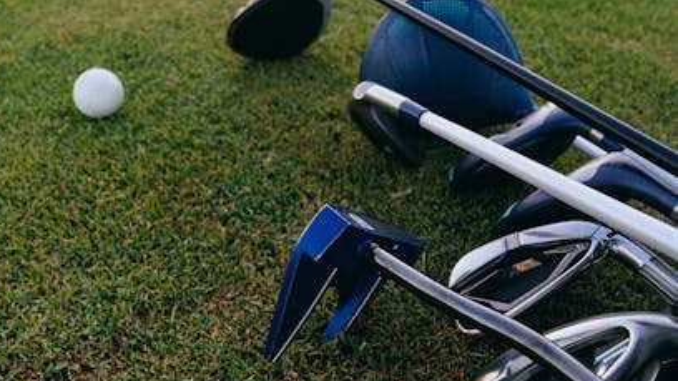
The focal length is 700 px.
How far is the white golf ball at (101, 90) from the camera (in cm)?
65.0
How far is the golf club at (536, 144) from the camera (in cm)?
53.3
